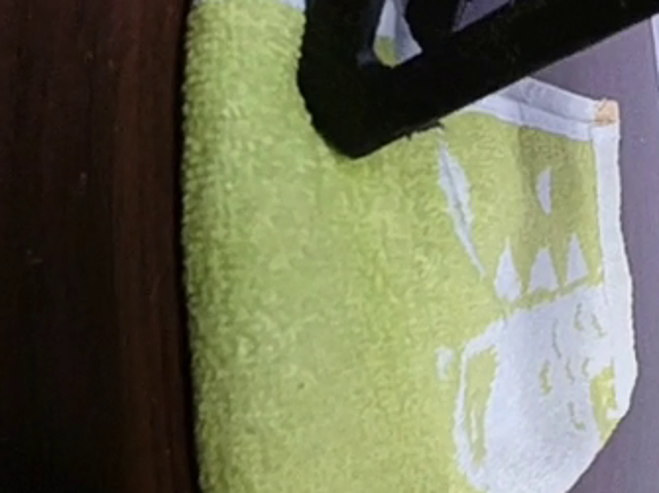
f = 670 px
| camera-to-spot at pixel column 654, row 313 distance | 44.3 cm |
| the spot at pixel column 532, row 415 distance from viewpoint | 16.8 cm |
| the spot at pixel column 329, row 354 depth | 10.4 cm |
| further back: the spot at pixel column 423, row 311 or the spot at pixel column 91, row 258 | The spot at pixel column 423, row 311 |
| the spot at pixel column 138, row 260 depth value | 9.1 cm |
